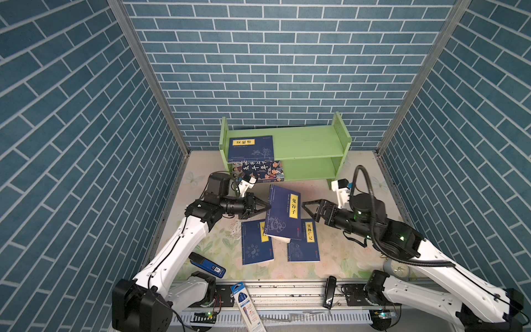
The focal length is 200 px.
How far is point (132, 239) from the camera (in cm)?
80.4
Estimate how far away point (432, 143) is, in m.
0.868
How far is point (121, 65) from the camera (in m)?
0.762
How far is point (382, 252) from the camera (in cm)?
46.6
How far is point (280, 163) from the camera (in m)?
0.999
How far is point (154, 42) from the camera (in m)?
0.831
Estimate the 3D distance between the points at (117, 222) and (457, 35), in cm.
143.8
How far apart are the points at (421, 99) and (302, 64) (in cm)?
58.2
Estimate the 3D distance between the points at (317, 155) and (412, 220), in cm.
60.9
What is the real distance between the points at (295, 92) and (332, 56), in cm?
21.6
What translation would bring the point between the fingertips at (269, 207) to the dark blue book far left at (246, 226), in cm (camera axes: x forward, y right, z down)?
21.1, -11.1, 12.9
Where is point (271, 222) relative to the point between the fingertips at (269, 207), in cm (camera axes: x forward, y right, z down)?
-2.2, 0.8, 5.0
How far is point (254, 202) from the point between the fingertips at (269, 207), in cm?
6.9
